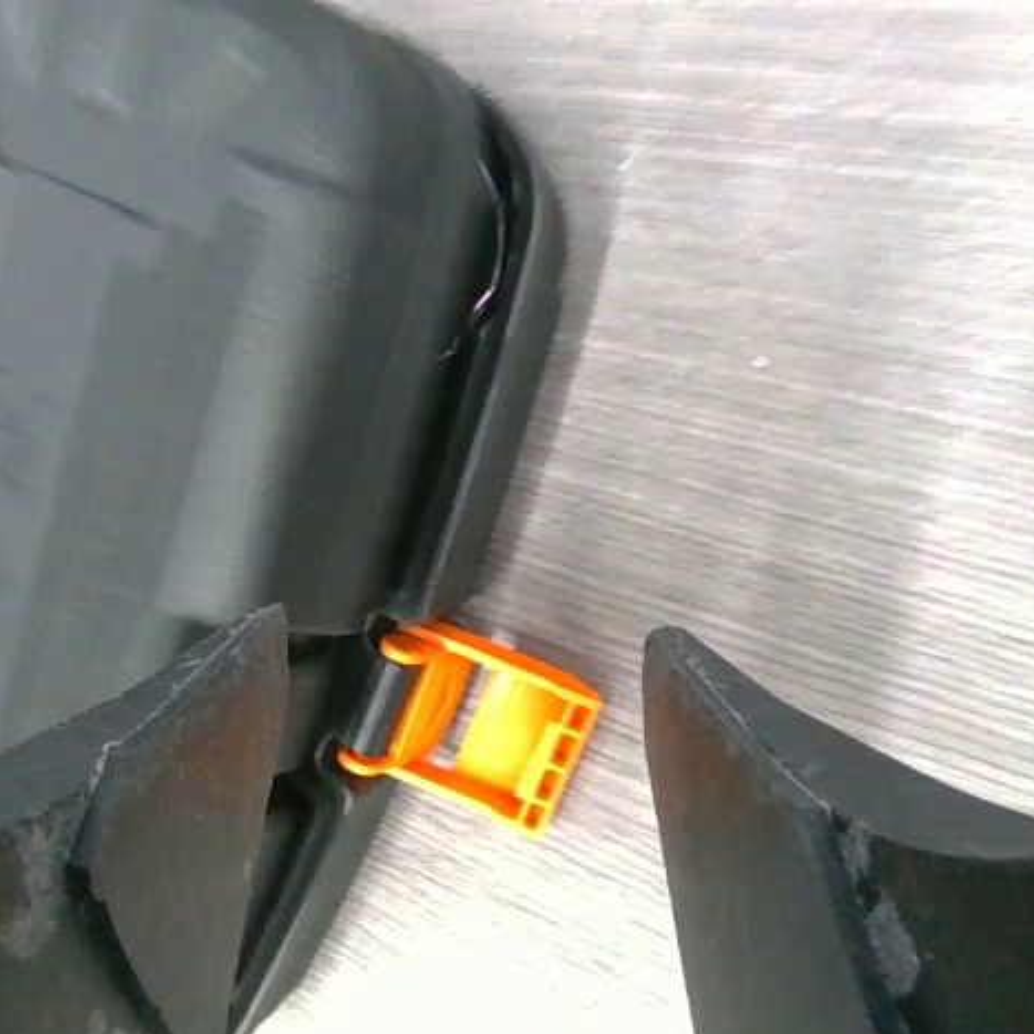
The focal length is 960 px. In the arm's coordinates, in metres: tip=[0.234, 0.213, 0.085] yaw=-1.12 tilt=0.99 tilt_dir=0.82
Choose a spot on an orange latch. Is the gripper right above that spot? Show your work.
Orange latch: pixel (534, 718)
Spot straight below the gripper: (622, 614)
Gap right in the picture ≈ -0.018 m
Gap up in the picture ≈ -0.023 m
Picture right, in the arm's axes = (cos(yaw), sin(yaw)) = (cos(-1.12), sin(-1.12)) = (0.436, -0.900)
Picture up, in the arm's axes = (-sin(yaw), cos(yaw)) = (0.900, 0.436)
Move = gap right · picture right + gap up · picture up = -0.018 · (0.436, -0.900) + (-0.023) · (0.900, 0.436) = (-0.029, 0.006) m
Target = tip + move = (0.234, 0.213) + (-0.029, 0.006) = (0.205, 0.219) m
Distance to move = √((-0.029)² + 0.006²) = 0.030 m
Lined up (within 0.02 m)? 0.030 ≥ 0.02, so no
